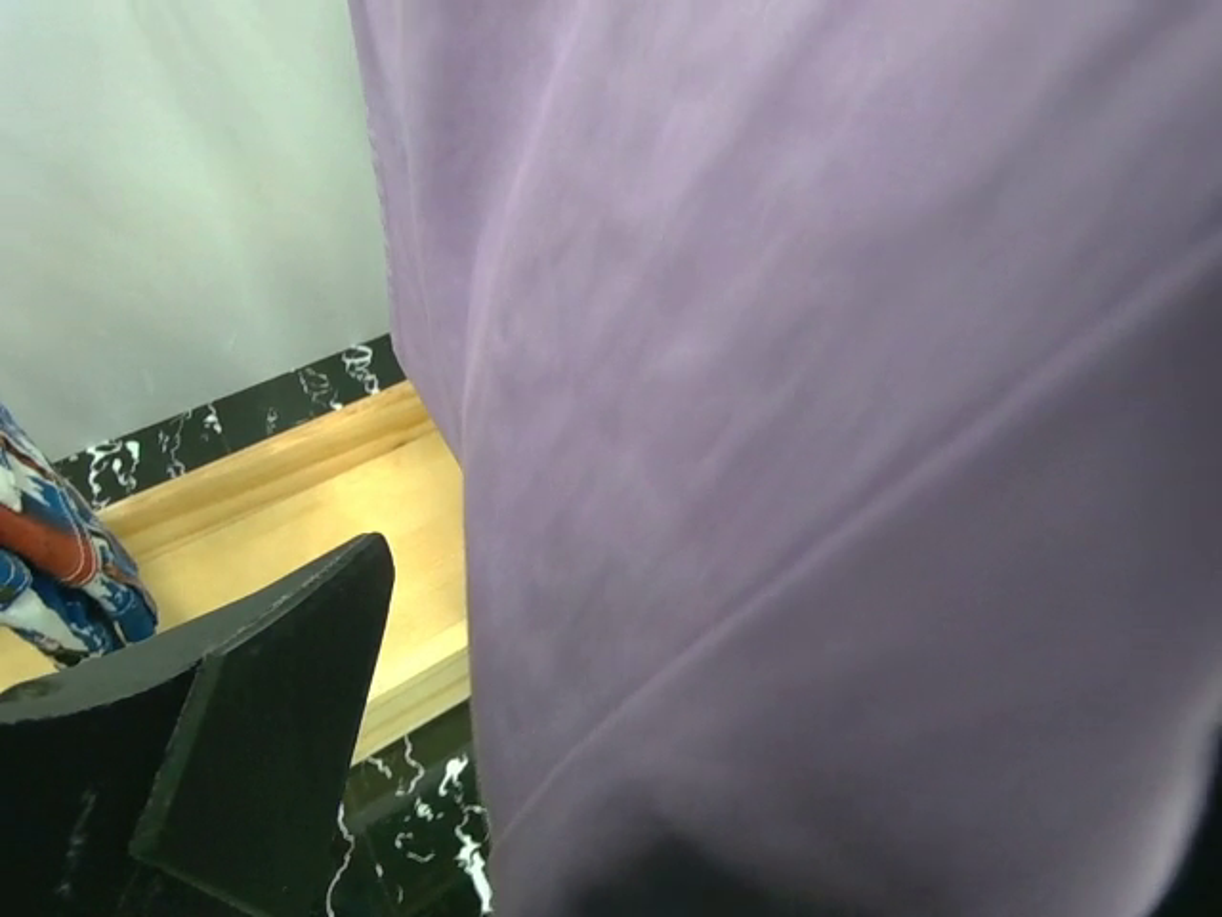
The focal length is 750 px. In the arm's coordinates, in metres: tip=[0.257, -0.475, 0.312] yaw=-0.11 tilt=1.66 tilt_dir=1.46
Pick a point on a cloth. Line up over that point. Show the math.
Cloth: at (73, 597)
Going straight down, the gripper lands: below the picture
Error right in the picture ≈ -0.231 m
Error up in the picture ≈ 0.090 m
Picture right, in the arm's axes = (cos(yaw), sin(yaw)) = (cos(-0.11), sin(-0.11)) = (0.994, -0.110)
Picture up, in the arm's axes = (-sin(yaw), cos(yaw)) = (0.110, 0.994)
Move = error right × picture right + error up × picture up = -0.231 × (0.994, -0.110) + 0.090 × (0.110, 0.994) = (-0.220, 0.115) m
Goal = tip + move = (0.257, -0.475) + (-0.220, 0.115) = (0.037, -0.360) m
Distance to move = √((-0.220)² + 0.115²) = 0.248 m
Lined up already (within 0.02 m)? 0.248 ≥ 0.02, so no
